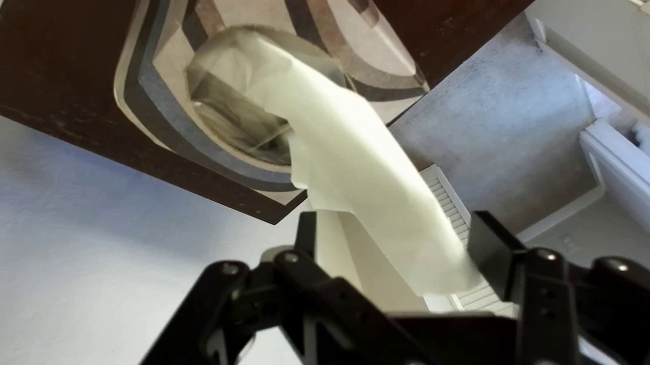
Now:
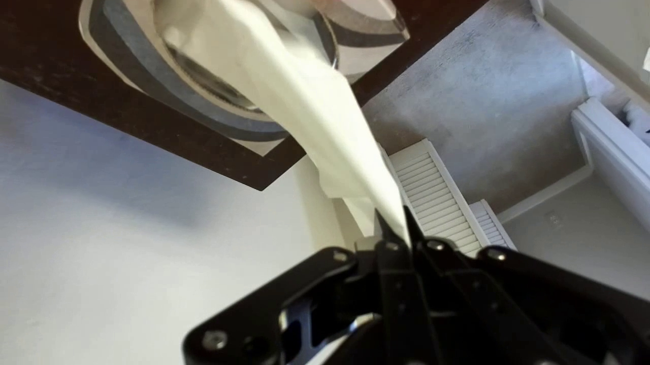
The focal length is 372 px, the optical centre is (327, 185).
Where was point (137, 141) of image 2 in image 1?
[151, 177]
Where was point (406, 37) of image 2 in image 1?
[426, 90]
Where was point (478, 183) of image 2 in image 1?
[489, 208]
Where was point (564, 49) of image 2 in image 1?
[568, 73]
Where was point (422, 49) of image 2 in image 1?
[431, 83]
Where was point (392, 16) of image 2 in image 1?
[412, 72]
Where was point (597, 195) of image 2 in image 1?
[611, 216]
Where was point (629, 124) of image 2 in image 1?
[639, 144]
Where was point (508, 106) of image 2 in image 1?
[515, 130]
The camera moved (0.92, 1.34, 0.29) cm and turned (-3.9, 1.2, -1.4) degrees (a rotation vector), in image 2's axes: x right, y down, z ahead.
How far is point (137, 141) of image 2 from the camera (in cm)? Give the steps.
In image 1: (151, 177)
Lens distortion: small
Corrected for the turn = (151, 177) rotated by (3.9, -1.2, 1.4) degrees = (141, 147)
Shift in y = 147 - 141 = 6 px, too small to triangulate
Depth ≈ 91.4 cm
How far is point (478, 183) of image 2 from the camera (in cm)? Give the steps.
In image 1: (489, 208)
Lens distortion: small
Corrected for the turn = (489, 208) rotated by (3.9, -1.2, 1.4) degrees = (479, 186)
Shift in y = 186 - 183 = 3 px, too small to triangulate
Depth ≈ 255.2 cm
